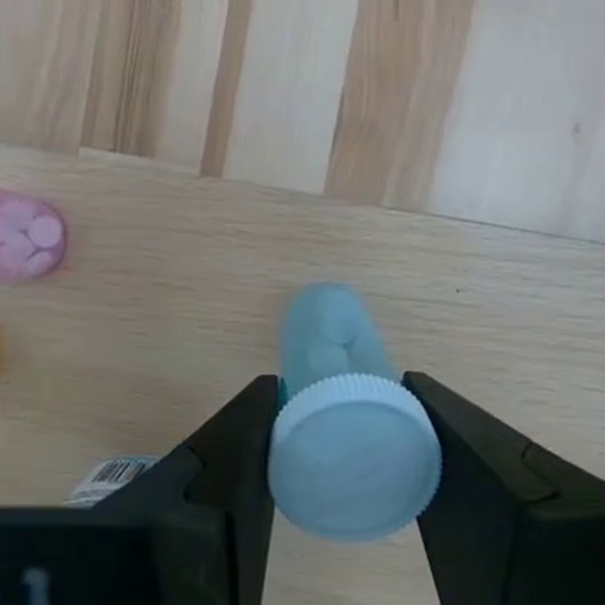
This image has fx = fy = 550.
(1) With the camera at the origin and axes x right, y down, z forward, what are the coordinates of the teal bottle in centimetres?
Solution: [0.9, 1.7, 8.0]
